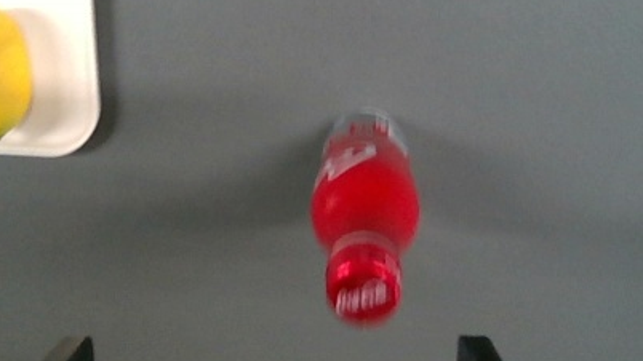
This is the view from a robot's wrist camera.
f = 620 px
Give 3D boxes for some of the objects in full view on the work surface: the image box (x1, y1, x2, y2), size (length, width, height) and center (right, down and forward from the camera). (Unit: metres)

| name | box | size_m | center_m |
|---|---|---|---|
| red bottle | [310, 109, 419, 324] | [0.045, 0.042, 0.171] | [0.021, 0.001, 0.297] |

